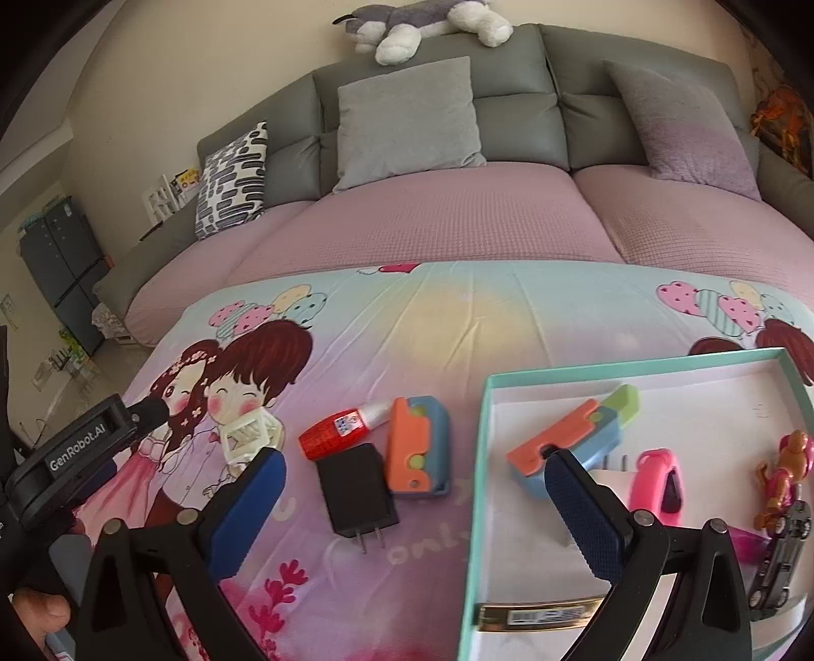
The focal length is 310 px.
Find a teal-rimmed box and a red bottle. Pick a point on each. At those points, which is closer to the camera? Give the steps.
Teal-rimmed box: at (606, 372), depth ≈ 17.7 cm
Red bottle: at (343, 430), depth ≈ 21.3 cm
Comparison: 17.7 < 21.3
Closer: teal-rimmed box
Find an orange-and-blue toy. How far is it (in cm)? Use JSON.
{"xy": [589, 430], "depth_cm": 15.0}
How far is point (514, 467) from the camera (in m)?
0.16
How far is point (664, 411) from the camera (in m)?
0.16
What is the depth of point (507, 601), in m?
0.12
